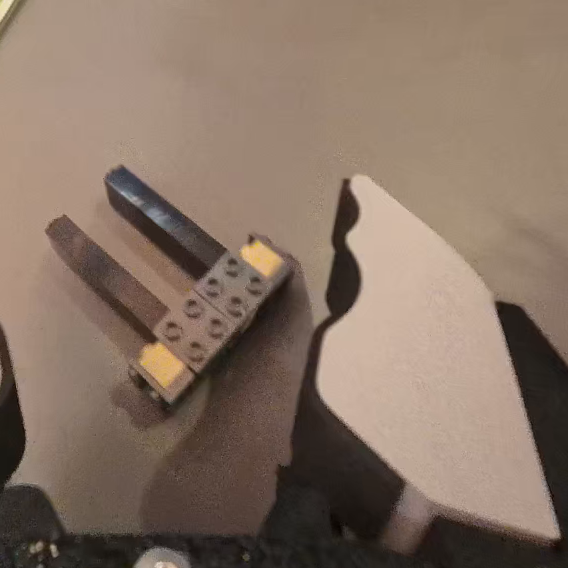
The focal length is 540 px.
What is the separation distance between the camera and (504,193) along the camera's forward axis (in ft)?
0.628

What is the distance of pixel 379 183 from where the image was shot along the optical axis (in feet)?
0.614

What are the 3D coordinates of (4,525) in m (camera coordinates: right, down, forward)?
(-0.030, 0.025, 0.056)

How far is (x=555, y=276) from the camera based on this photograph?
0.185 metres

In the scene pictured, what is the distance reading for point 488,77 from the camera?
20.4 centimetres

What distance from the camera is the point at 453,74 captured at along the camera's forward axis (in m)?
0.203

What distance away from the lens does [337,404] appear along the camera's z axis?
0.077m

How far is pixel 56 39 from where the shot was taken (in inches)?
7.32

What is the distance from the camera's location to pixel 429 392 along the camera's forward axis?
0.082 m

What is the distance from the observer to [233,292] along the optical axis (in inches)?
5.98
